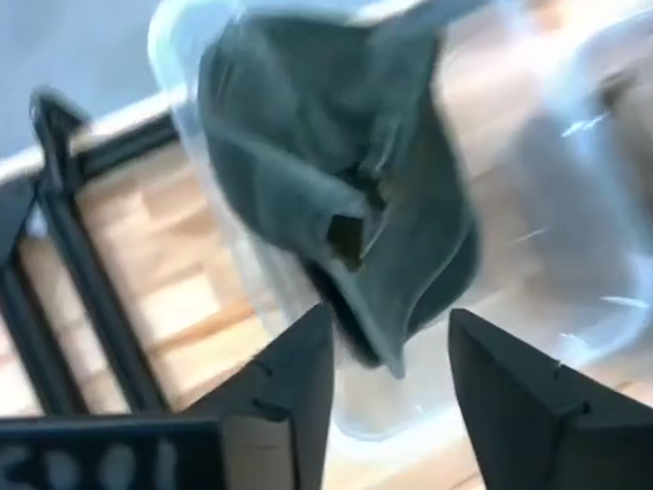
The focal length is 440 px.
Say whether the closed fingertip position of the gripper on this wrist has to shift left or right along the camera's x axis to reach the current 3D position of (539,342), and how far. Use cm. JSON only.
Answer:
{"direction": "right", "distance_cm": 15.5}

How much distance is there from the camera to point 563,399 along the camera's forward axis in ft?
0.199

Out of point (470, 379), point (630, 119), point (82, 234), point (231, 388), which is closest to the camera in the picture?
point (231, 388)

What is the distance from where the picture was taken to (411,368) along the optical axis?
0.345m

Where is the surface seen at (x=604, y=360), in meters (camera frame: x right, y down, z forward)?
(0.229, 0.095, 0.344)

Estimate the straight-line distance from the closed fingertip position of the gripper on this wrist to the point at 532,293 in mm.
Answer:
285

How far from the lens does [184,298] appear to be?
35.2 centimetres

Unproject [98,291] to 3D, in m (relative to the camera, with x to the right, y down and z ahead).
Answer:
(-0.167, 0.035, 0.334)

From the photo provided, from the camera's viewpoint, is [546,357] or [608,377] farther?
[608,377]

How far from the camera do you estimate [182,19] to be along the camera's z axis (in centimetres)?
37.2

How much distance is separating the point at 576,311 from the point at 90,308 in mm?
378

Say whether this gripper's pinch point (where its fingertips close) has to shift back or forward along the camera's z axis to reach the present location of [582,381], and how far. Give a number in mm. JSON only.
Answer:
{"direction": "back", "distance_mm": 43}

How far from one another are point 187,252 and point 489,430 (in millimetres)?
311

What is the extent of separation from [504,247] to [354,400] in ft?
0.569

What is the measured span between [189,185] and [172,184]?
1.4cm

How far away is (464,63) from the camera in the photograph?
36.9 centimetres

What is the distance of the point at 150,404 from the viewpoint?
1.093 feet

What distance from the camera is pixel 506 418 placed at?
0.239ft

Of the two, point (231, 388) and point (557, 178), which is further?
point (557, 178)

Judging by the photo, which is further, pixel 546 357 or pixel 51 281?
pixel 51 281

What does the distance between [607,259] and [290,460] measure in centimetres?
37.3

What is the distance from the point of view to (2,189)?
1.100 feet

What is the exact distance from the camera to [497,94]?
0.367 meters

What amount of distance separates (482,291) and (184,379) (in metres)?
0.245

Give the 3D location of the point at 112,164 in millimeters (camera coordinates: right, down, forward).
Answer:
(-166, -63, 354)

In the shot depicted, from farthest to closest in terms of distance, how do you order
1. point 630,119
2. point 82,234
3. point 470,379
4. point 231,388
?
point 82,234 → point 630,119 → point 470,379 → point 231,388

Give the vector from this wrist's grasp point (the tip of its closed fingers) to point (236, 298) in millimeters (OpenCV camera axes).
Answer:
(-88, 22, 244)
